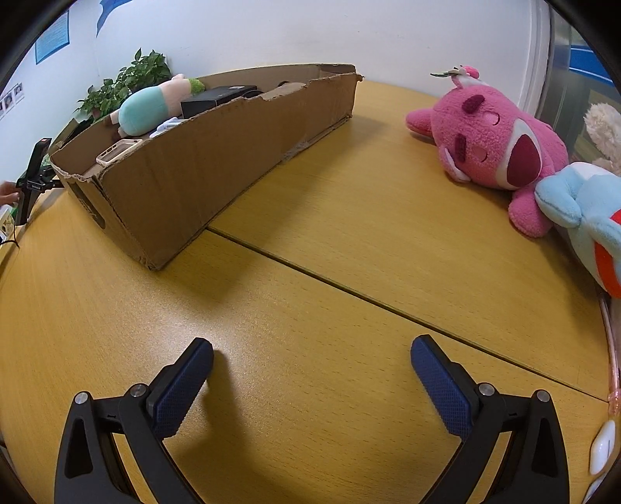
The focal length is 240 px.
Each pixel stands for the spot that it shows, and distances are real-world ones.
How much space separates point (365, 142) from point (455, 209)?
0.141 m

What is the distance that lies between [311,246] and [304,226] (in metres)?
0.019

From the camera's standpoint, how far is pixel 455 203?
191 mm

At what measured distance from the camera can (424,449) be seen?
0.273 feet

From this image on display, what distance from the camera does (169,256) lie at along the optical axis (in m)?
0.151

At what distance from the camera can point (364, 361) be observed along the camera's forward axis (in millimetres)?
115

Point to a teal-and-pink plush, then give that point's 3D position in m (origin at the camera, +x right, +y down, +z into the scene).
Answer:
(146, 109), at (-0.303, -0.295, 0.285)

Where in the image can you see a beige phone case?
(118, 151)

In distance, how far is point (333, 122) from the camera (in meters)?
0.276

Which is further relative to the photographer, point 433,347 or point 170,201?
point 170,201

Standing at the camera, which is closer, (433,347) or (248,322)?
(433,347)

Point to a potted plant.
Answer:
(128, 85)

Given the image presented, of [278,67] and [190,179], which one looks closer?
[190,179]

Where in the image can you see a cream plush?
(604, 128)

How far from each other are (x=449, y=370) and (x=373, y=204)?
0.473ft

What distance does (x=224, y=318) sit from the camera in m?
0.131

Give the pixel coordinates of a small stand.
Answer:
(33, 178)

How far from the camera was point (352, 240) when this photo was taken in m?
0.163

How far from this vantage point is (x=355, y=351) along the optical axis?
118mm

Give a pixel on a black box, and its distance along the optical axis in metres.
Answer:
(217,99), 0.294 metres

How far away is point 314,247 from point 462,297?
10.6 cm

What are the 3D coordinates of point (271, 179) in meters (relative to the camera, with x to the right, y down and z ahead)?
(-0.036, -0.083, 0.209)

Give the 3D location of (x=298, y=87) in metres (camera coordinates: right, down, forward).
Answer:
(-0.012, -0.181, 0.188)
